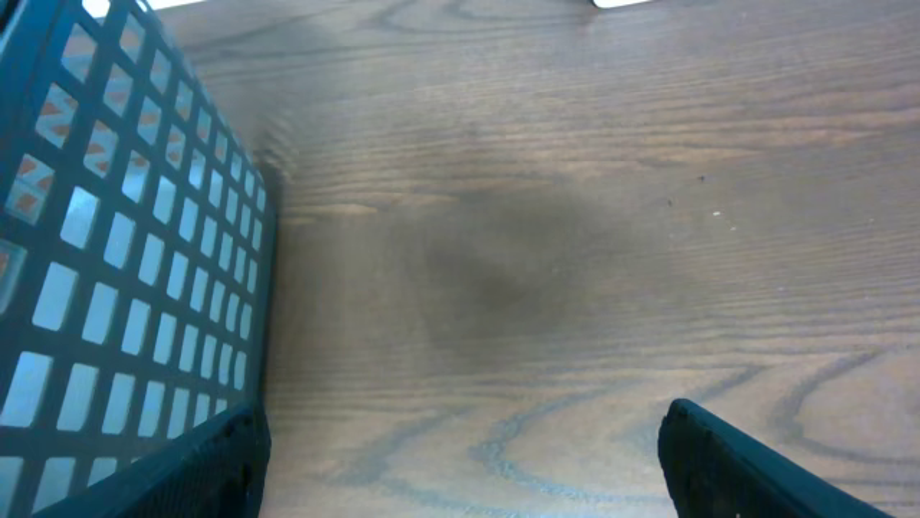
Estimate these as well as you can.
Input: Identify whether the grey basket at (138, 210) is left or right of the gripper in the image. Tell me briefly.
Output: For the grey basket, it's left.
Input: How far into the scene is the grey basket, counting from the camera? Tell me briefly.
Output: Maybe 23.8 cm.
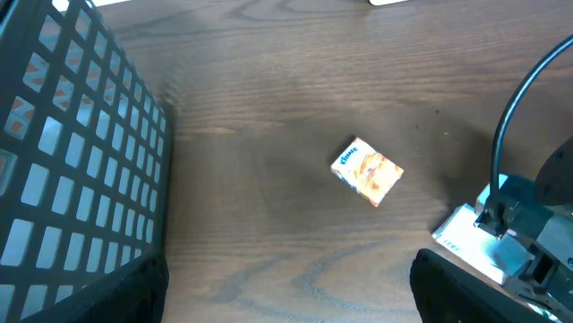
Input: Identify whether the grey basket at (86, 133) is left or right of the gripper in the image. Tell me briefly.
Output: For the grey basket, it's left.
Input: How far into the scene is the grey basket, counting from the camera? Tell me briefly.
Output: Maybe 23.7 cm.
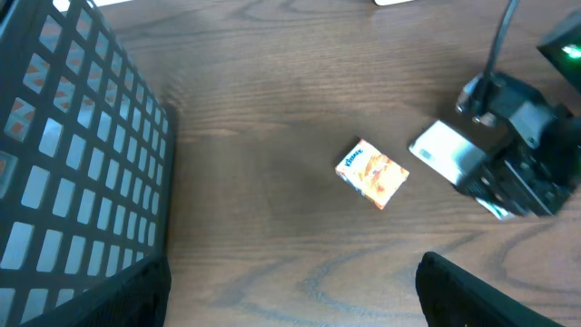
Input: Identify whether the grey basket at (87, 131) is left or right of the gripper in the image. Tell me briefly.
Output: For the grey basket, it's left.
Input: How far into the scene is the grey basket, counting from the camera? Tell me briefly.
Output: Maybe 23.8 cm.
